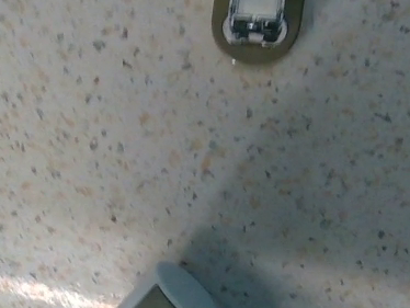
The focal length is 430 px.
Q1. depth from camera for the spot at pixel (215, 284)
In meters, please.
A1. 0.149 meters

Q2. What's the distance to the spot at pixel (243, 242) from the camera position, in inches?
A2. 5.8 inches

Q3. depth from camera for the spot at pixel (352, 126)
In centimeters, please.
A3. 14.2 centimeters

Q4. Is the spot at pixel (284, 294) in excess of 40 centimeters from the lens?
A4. nope

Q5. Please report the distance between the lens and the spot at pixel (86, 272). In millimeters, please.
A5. 155 millimeters

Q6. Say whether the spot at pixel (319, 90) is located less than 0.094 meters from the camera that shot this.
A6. nope

